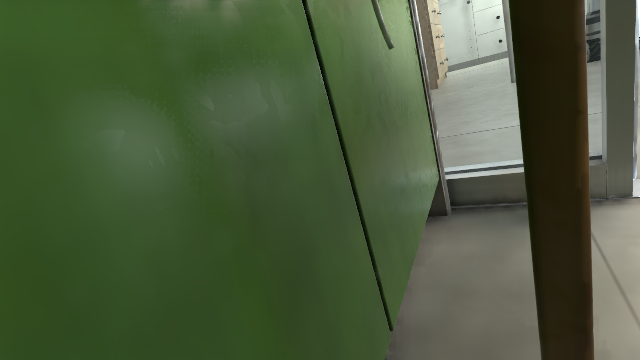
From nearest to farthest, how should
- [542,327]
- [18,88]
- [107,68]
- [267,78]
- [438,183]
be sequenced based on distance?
[18,88], [107,68], [267,78], [542,327], [438,183]

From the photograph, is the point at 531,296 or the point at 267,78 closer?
the point at 267,78

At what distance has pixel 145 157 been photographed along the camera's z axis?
11.2cm

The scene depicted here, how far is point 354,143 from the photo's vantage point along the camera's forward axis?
278mm

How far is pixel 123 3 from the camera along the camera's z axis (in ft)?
0.36

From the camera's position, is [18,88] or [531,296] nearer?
[18,88]

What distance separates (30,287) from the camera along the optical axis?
0.08 meters

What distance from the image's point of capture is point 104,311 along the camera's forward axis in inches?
3.78

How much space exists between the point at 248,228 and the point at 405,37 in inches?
18.17

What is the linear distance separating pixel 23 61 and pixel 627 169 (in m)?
0.76

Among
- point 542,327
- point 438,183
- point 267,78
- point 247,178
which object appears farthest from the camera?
point 438,183

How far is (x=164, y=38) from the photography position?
0.12m

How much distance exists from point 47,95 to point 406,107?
431mm

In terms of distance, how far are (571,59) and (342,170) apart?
0.15 m

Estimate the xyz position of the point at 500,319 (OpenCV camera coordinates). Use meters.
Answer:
(0.230, 0.177, 0.404)

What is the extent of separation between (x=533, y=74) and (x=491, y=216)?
0.55 metres

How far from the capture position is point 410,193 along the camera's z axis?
0.43m

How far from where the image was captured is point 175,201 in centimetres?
12.0

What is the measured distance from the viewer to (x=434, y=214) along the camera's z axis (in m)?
0.69

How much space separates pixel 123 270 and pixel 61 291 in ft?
0.06

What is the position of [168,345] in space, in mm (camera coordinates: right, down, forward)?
(-54, 59, 112)

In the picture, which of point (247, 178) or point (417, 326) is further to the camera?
point (417, 326)

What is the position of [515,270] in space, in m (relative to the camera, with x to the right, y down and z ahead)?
(0.293, 0.136, 0.476)
